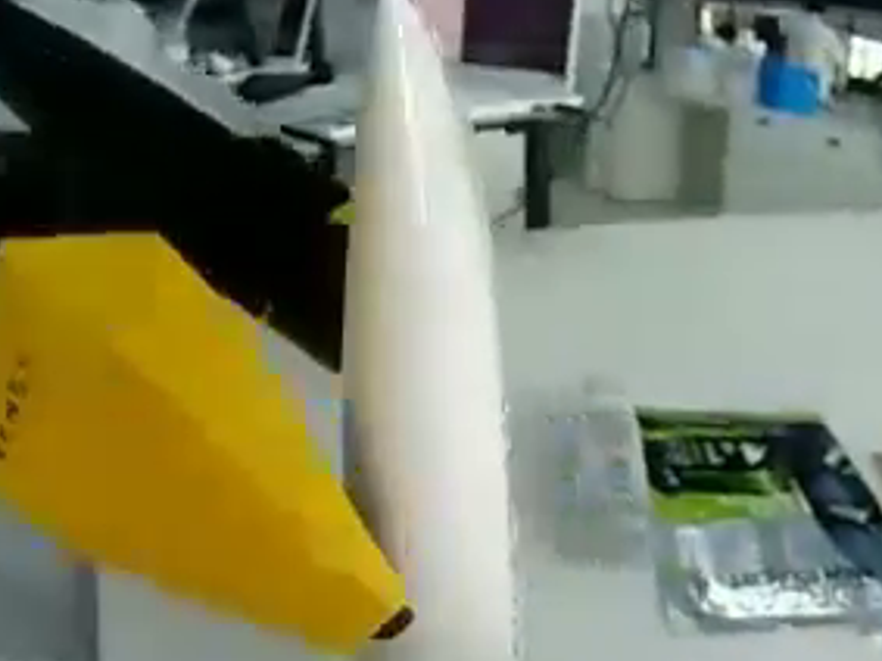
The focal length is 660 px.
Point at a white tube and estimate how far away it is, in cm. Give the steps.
Position in the image: (425, 375)
Edges: (348, 461), (503, 452)
Apparent span = sqrt((503 - 348)**2 + (461 - 452)**2) = 155 px
Physical span ~ 2.0 cm
Distance from the camera = focal length * physical span / apparent span = 660 * 2.0 / 155 = 8.5 cm
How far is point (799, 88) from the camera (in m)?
2.354
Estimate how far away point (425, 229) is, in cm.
7.9
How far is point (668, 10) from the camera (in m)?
4.262
